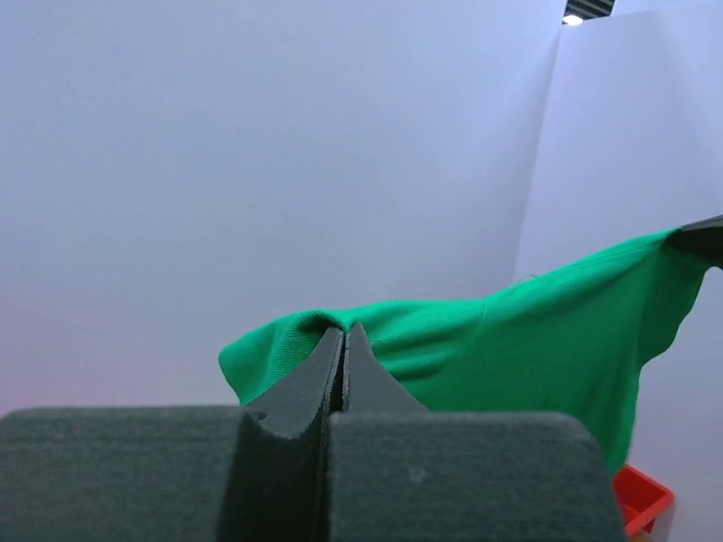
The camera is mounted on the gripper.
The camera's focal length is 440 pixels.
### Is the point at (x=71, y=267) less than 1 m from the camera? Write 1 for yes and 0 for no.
1

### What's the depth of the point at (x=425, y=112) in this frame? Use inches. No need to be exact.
roughly 32 in

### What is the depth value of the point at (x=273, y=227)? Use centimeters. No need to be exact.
roughly 74 cm

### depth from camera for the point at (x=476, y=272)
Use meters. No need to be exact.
roughly 1.01 m

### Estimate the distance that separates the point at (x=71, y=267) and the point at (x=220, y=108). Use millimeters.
roughly 306 mm

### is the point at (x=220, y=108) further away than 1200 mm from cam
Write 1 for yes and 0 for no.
0

